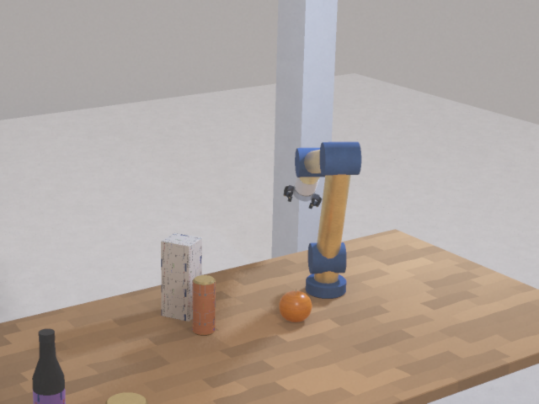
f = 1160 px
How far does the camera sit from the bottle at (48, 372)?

215 cm

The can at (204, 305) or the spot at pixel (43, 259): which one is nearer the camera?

The can at (204, 305)

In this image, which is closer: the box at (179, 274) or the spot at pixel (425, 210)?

The box at (179, 274)

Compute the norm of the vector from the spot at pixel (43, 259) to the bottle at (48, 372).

288 cm

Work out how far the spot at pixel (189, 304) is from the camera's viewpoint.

276 cm

